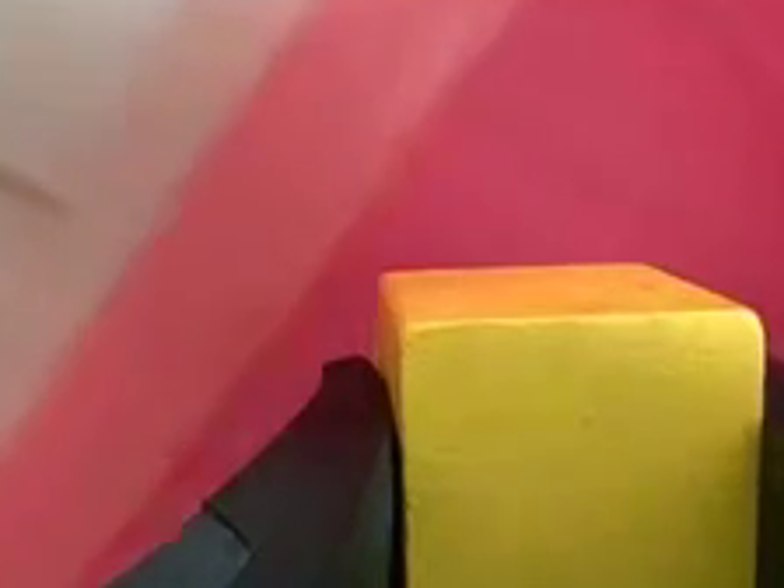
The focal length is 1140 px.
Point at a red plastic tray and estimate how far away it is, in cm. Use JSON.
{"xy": [712, 40], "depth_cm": 18.0}
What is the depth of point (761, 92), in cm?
18.5
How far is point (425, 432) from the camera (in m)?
0.085
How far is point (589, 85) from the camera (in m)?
0.174
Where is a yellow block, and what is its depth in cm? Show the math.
Pixel: (572, 376)
Opposite edges: (405, 476), (758, 460)
Size in pixels = √((758 − 405)² + (476 − 460)²) = 353 px
Real size ≈ 2.7 cm
Distance = focal length × real size ÷ size in pixels = 1140 × 2.7 ÷ 353 = 8.7 cm
